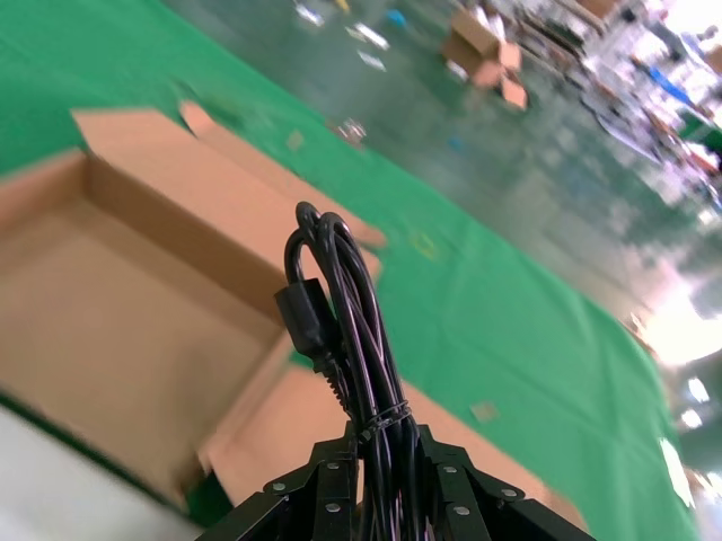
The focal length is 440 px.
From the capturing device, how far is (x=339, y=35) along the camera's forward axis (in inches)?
131.48

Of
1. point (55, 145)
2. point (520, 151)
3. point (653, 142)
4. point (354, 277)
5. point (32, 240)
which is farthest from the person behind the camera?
point (653, 142)

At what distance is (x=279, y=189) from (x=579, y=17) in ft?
20.91

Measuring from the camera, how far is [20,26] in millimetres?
531

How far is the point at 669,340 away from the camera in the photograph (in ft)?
8.80

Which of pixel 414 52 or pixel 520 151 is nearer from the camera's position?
pixel 520 151

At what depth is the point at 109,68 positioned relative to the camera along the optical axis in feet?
1.83

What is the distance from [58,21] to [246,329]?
1.669 ft

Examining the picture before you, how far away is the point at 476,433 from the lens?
449 millimetres

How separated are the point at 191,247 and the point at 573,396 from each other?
0.49 meters

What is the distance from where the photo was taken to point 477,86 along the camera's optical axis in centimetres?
412.9

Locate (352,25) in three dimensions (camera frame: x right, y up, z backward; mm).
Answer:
(-91, 2063, -3648)

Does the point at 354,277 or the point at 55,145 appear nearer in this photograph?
the point at 354,277

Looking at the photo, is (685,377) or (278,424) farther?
(685,377)

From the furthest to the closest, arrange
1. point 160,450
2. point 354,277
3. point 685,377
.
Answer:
point 685,377 > point 160,450 > point 354,277

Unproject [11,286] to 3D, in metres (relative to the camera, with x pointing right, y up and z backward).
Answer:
(-0.264, -0.010, -0.328)

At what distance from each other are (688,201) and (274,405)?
6.44 m

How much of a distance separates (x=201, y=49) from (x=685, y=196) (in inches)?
248.84

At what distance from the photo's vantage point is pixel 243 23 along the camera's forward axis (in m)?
2.68

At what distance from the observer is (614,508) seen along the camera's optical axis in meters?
0.47

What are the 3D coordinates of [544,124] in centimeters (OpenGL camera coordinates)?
(183.1, 150.8, -444.9)

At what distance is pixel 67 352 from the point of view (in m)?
0.32

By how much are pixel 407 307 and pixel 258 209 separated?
205 millimetres
